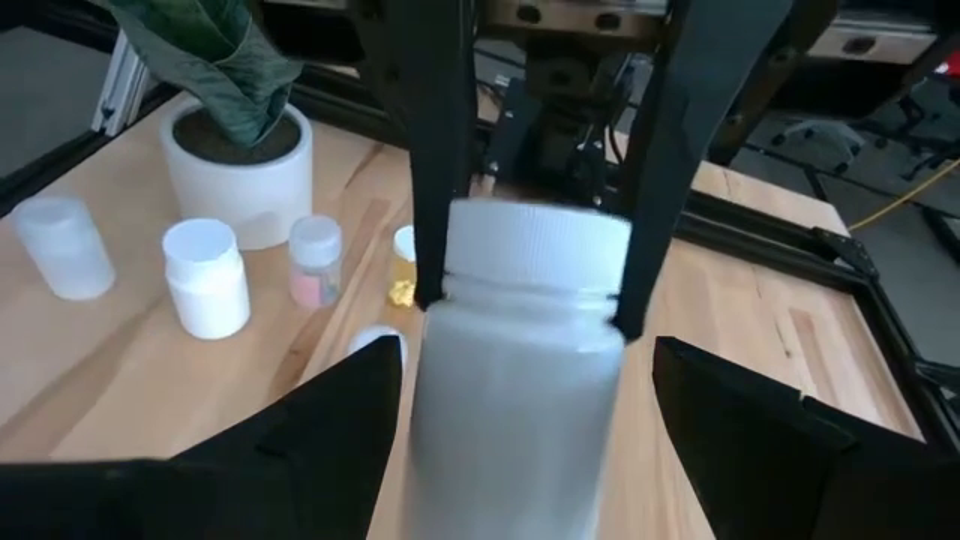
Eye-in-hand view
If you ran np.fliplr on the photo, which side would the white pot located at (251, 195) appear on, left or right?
right
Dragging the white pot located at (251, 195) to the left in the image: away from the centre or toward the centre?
away from the centre
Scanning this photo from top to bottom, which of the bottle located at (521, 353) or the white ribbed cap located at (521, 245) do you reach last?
the bottle
